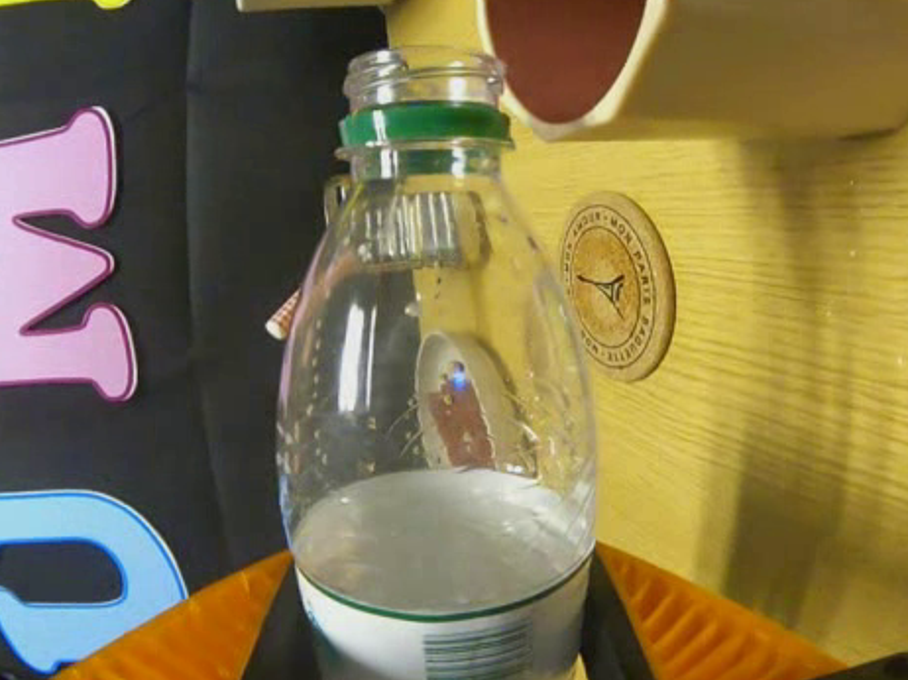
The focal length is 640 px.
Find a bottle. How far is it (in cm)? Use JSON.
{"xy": [433, 370], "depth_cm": 10.2}
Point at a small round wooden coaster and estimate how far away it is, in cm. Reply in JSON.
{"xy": [618, 272], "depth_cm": 34.3}
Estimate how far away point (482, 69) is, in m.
0.11
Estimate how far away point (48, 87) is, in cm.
60.7
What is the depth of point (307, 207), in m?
0.68
